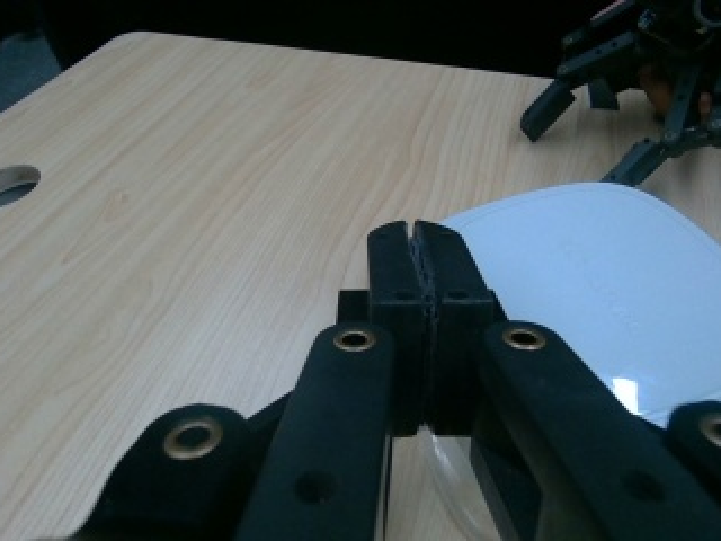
Camera distance of the spot at <19, 303>? Use mm. A rough figure will do. Format: JSON
Answer: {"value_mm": 281}
I need the actual distance from the spot at <19, 303> to the spot at <273, 34>, not the on-screen one. Use mm. A rough figure will do. Format: JSON
Answer: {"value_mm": 554}
The spot at <161, 348> or the spot at <273, 34>, farther from camera? Format: JSON
Answer: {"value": "spot at <273, 34>"}
Is the spot at <719, 210> nearer to the camera than the spot at <14, 179>, or the other way round? Format: JSON
Answer: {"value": "spot at <719, 210>"}
What's the distance from my viewpoint to the spot at <451, 508>? Use mm. A rough figure will do. Format: JSON
Answer: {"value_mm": 194}
